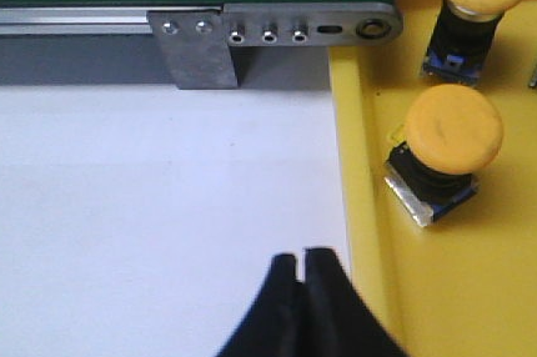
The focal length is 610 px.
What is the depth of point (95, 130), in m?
0.327
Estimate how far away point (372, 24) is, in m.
0.277
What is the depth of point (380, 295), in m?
0.258
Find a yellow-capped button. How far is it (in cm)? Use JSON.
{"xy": [453, 124], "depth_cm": 23.8}
